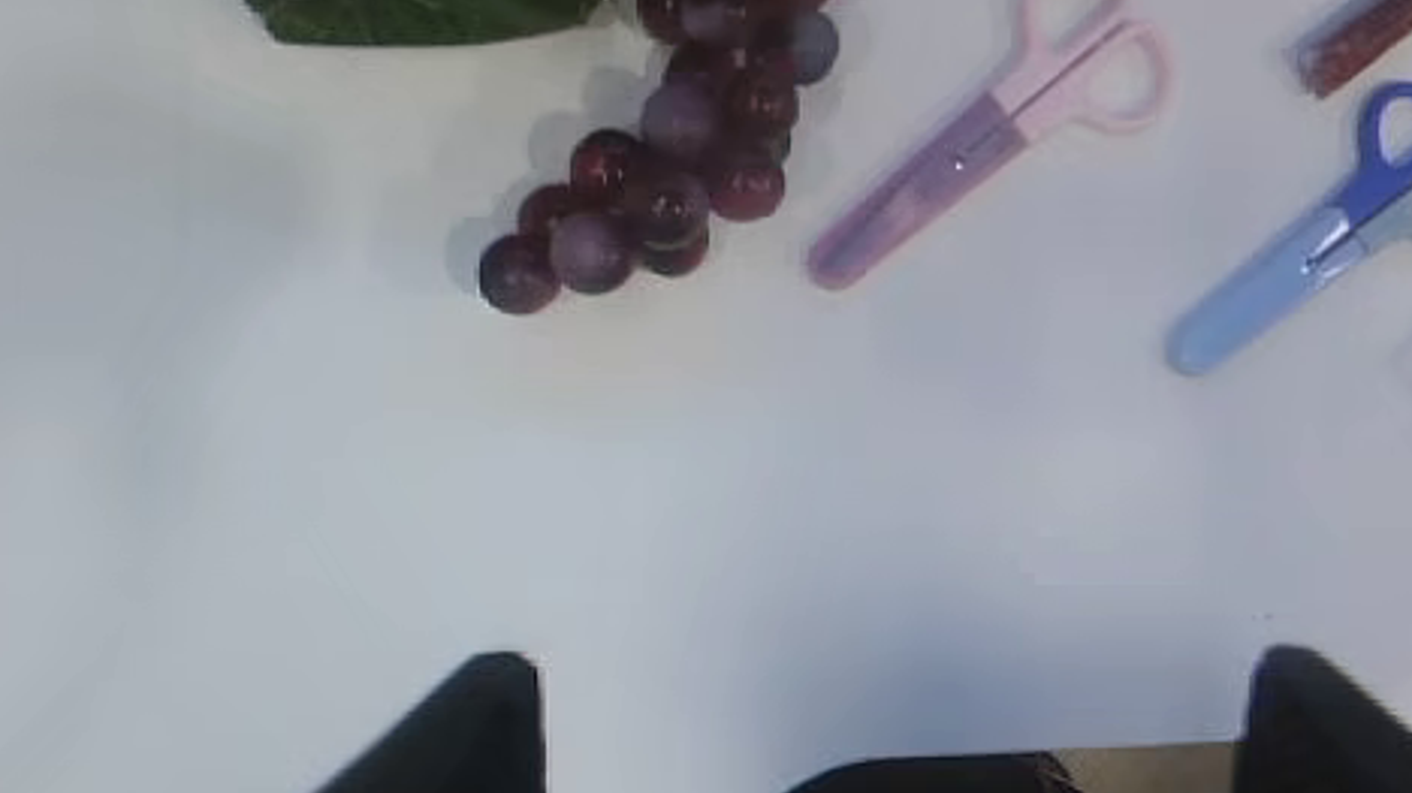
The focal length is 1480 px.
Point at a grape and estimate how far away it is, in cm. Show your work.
Location: (514, 275)
Edge pixels: (507, 240), (527, 313)
Size in the image = sqrt((527 - 507)^2 + (313 - 240)^2) = 76 px
True size: about 1.6 cm
Distance = focal length * true size / size in the image = 1480 * 1.6 / 76 = 31.2 cm
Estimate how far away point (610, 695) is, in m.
0.346
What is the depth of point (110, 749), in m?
0.310
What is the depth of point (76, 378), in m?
0.313
